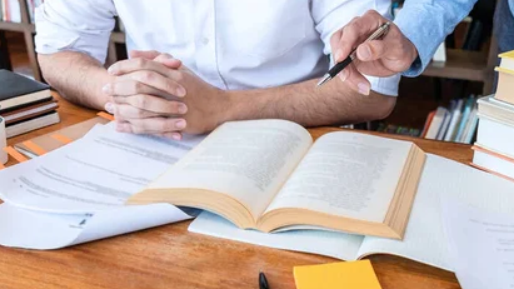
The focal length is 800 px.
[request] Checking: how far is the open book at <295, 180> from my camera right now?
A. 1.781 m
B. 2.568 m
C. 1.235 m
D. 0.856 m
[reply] D.
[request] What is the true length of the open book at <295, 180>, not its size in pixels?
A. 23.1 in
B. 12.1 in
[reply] B.
